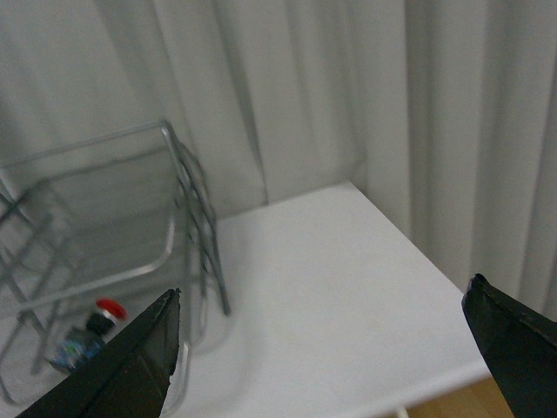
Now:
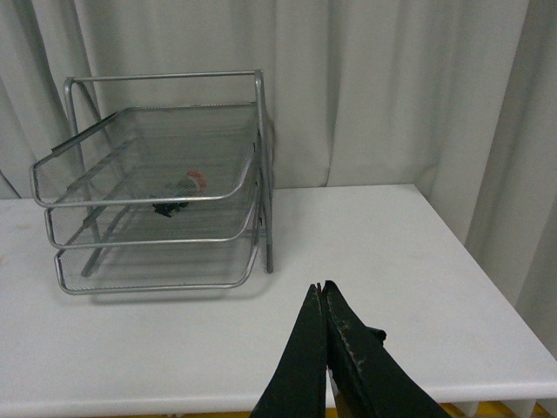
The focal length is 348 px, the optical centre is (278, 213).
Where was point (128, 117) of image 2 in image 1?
[43, 190]
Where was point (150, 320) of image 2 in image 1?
hidden
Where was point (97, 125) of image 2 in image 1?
[10, 213]
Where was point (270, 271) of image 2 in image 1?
[227, 313]
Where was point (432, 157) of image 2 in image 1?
[358, 152]
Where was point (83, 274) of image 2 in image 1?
[32, 372]
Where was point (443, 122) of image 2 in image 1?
[360, 119]
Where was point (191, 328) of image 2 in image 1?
hidden
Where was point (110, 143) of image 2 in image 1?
[31, 224]
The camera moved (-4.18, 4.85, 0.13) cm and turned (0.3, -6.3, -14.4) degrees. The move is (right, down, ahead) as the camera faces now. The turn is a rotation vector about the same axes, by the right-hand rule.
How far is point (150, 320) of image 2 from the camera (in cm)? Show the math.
Same point in image 1: hidden, so can't triangulate
Depth: about 44.9 cm
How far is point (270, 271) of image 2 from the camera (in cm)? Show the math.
Same point in image 1: (227, 313)
Lens distortion: small
With the camera's turn undone = (227, 313) rotated by (-0.3, 6.3, 14.4) degrees = (242, 303)
Disparity in y = 303 - 271 = 32 px
Pixels from centre = 303 - 213 = 90 px
Depth = (focal length * move down - pixels from centre * move ahead) / disparity = (348 * 4.85 - 90 * 0.13) / 32 = (1687.8 - 11.7) / 32 = 1676.1 / 32 = 52.4 cm
